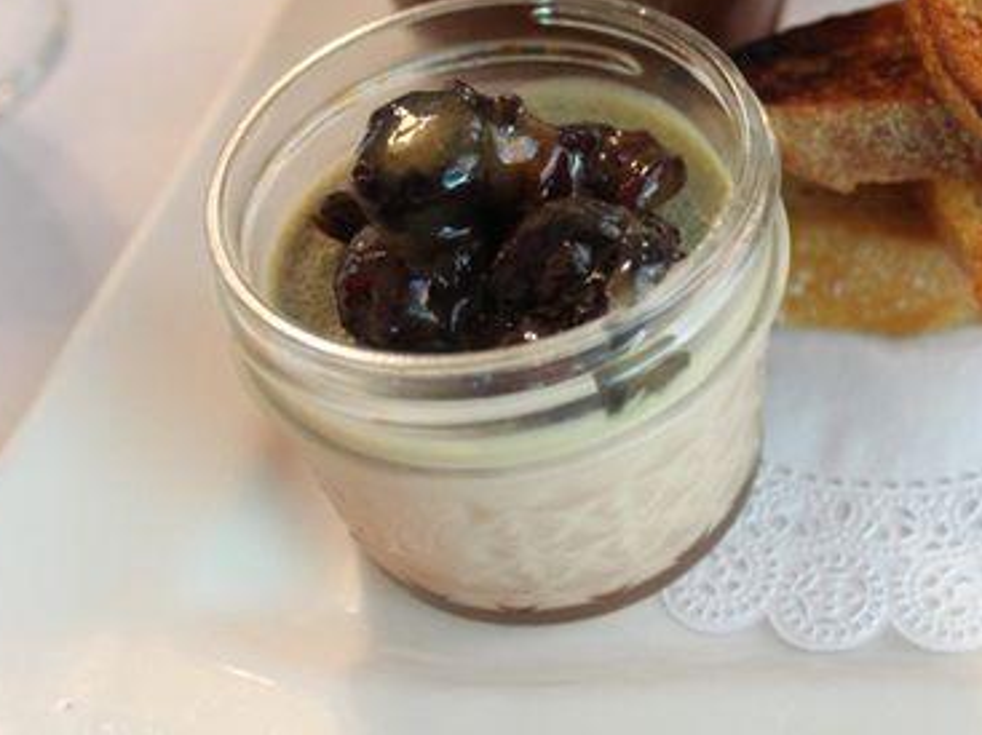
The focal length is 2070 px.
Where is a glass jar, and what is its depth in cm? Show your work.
Location: (555, 407)
Edge pixels: (442, 1), (581, 616)
Span in pixels = √((581 - 442)² + (616 - 1)²) = 631 px
True span ≈ 7.6 cm
Depth = focal length × true span / span in pixels = 2070 × 7.6 / 631 = 24.9 cm
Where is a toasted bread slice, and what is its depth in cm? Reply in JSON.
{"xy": [913, 134], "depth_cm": 27.6}
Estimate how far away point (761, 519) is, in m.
0.272
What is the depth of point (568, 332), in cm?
23.1
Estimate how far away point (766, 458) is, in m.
0.279
